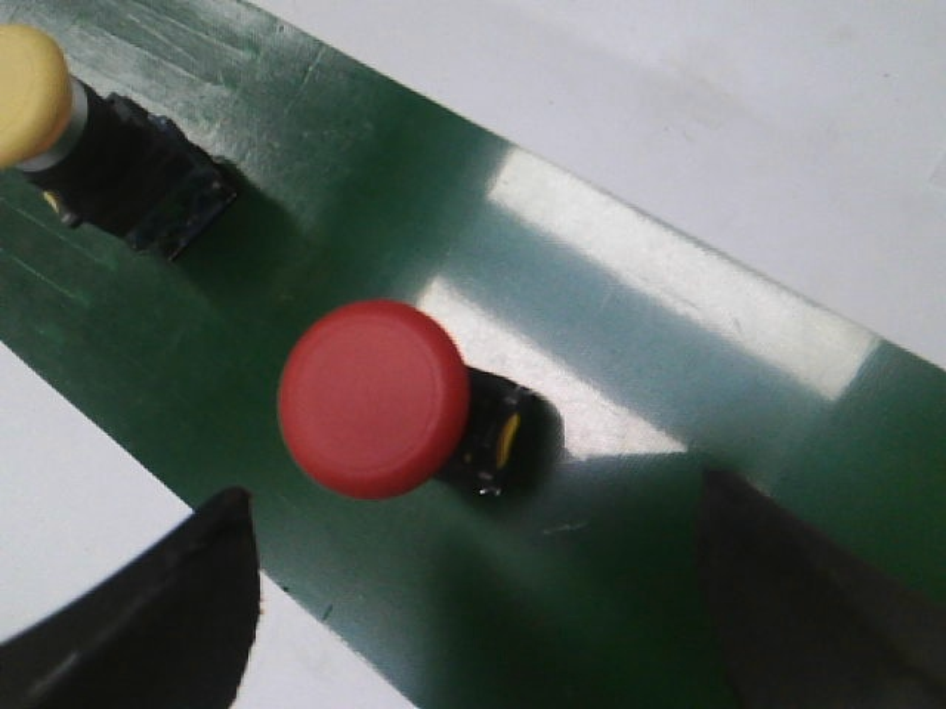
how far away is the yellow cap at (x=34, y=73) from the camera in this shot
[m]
Around 0.167 metres.
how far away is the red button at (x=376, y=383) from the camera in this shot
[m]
Around 0.130 metres.
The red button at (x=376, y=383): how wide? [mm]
It measures about 35 millimetres.
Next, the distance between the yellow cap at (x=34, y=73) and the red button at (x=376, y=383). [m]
Around 0.113 metres, point to point.
